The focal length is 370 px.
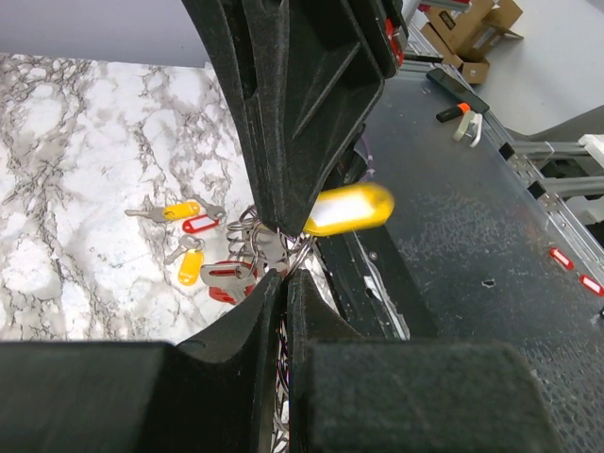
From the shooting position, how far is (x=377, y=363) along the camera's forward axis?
0.106 feet

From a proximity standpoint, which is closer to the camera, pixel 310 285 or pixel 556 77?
pixel 310 285

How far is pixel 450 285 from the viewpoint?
0.549m

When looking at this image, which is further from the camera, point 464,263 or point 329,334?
point 464,263

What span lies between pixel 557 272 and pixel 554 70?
1.988 m

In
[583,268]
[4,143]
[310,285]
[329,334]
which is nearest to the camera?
[329,334]

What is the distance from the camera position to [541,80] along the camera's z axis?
2144 mm

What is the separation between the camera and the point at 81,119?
0.528 m

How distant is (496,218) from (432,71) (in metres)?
0.445

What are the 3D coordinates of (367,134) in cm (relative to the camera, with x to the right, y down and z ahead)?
(11.8, -18.5, 70.5)

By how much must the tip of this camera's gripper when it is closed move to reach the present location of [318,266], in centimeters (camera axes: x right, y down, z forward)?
(2.5, 2.9, 35.3)

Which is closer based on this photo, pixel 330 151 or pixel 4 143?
pixel 330 151

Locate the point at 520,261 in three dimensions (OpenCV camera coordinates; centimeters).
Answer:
(36.6, 5.2, 62.5)

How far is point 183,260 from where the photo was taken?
1.467 ft

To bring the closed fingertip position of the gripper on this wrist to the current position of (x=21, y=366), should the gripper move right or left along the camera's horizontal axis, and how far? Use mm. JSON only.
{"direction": "left", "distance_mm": 18}

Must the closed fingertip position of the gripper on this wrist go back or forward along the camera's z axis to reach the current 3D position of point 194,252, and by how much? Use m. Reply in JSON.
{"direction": "forward", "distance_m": 0.309}

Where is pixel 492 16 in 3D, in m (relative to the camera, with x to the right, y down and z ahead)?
(1.163, -1.340, 2.280)

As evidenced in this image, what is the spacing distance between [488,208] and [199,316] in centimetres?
55.0

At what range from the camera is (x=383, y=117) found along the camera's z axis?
0.753 m

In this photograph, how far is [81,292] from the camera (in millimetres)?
393

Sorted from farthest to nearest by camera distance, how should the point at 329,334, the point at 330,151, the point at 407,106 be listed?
the point at 407,106 → the point at 330,151 → the point at 329,334

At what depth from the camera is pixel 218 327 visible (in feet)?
0.289

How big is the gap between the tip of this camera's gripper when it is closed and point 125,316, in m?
0.314

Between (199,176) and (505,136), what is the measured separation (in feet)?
2.335

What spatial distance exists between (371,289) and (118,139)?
41.6 centimetres

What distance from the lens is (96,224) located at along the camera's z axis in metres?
0.443

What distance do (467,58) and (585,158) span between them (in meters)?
1.937
